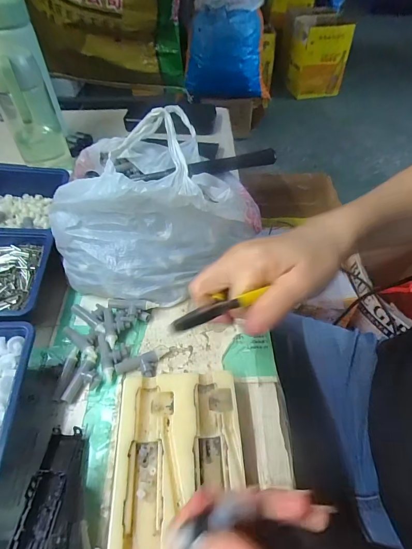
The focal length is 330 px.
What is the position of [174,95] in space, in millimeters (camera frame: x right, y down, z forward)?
(-76, -426, 781)

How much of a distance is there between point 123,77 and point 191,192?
59.1 centimetres

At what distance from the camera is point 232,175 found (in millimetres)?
401

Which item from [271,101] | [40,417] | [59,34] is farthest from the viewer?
[271,101]

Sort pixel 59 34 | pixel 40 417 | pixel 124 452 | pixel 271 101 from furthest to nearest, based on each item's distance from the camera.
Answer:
pixel 271 101 > pixel 59 34 > pixel 40 417 > pixel 124 452

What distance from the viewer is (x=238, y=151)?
1.73 metres

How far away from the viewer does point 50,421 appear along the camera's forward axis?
0.27m

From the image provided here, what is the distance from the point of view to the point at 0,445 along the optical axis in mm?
218

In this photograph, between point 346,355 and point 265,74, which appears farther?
point 265,74

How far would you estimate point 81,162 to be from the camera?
1.409ft

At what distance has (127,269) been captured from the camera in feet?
1.05

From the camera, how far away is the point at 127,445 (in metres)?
0.24

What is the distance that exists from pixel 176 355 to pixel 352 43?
2.69 m

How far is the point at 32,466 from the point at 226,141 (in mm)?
498

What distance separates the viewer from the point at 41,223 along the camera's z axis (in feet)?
1.30

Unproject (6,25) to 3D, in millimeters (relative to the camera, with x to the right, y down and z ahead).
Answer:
(-237, -298, 391)

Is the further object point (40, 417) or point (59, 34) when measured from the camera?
point (59, 34)

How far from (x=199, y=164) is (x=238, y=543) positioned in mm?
360

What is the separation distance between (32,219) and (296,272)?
1.104 feet

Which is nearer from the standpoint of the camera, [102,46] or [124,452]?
[124,452]

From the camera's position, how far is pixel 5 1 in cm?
39.1

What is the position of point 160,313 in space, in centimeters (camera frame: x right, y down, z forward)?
(-4.6, 3.9, 33.4)

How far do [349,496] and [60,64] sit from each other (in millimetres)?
903
